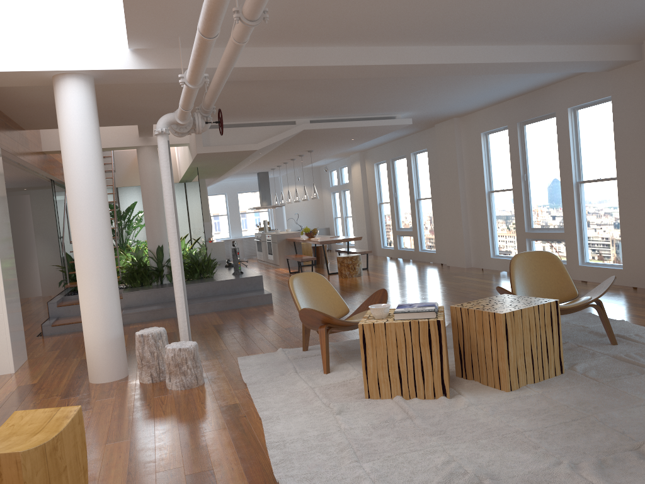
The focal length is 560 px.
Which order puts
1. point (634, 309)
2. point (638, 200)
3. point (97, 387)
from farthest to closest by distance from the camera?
point (638, 200) > point (634, 309) > point (97, 387)

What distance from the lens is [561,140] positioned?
7666 mm

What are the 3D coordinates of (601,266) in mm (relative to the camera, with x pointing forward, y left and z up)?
(7268, -3635, -324)

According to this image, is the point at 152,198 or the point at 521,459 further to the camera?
the point at 152,198

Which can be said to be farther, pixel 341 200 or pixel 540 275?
pixel 341 200

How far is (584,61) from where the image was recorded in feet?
20.0

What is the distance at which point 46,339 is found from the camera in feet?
23.3

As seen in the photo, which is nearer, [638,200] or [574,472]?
[574,472]

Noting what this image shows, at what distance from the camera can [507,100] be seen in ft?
28.4

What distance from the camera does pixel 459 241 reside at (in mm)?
10258

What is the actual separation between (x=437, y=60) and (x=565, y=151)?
3.05m

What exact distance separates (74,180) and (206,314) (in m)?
3.54

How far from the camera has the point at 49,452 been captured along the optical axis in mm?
2473

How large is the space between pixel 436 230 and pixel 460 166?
1.70 metres

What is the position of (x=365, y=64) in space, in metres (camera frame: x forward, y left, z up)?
(5.33, -0.41, 1.69)

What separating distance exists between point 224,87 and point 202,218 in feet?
13.9

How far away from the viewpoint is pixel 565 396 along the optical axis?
3.43 m

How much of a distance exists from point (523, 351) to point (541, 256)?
1622 mm

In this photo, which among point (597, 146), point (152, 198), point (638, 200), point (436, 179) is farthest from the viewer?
point (436, 179)

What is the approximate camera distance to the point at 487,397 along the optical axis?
3.54 metres

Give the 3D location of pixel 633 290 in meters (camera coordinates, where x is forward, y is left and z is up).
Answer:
(6.58, -3.66, -0.57)

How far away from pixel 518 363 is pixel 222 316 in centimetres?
473

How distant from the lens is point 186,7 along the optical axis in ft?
12.9
